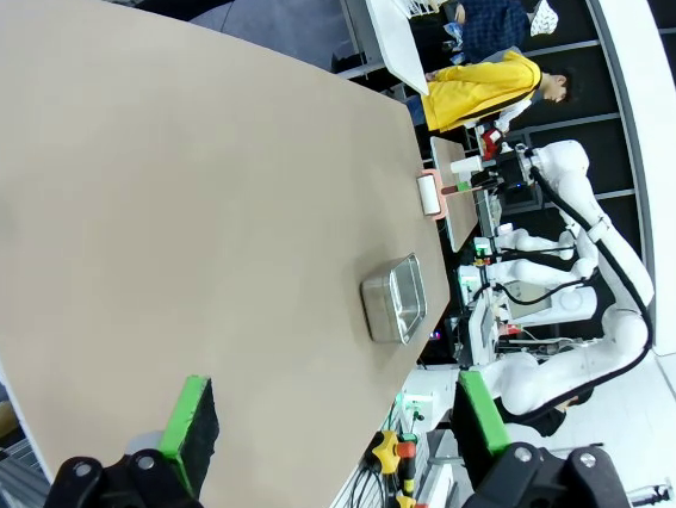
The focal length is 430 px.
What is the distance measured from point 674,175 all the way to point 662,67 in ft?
3.50

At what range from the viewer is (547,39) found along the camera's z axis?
3.80 metres

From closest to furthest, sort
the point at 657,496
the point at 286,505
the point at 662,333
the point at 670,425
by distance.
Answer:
the point at 286,505
the point at 657,496
the point at 670,425
the point at 662,333

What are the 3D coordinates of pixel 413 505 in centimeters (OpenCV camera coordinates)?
(19.9, 65.3, 99.0)

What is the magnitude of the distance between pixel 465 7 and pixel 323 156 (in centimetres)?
251.0

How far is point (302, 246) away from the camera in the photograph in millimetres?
542

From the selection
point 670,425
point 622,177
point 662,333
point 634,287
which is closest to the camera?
point 634,287

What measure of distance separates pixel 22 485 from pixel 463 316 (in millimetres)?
2086

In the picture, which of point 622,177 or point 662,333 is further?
point 622,177

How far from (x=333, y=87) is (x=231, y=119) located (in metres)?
0.33

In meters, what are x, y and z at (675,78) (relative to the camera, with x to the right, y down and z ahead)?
(3.249, -1.709, 3.009)

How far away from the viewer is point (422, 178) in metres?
1.14

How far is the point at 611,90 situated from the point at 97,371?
4774 mm

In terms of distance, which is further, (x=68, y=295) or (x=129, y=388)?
(x=129, y=388)

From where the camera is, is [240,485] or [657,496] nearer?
[240,485]

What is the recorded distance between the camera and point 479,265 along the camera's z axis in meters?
2.26

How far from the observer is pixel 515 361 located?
43.41 inches

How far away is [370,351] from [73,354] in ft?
1.64

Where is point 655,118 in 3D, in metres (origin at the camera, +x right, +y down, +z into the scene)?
(3.030, -1.307, 3.214)

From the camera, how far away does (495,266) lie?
2.19 meters

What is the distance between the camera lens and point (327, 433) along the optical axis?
51.9 cm

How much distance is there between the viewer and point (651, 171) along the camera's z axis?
3.31m

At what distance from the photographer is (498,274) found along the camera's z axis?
2182mm
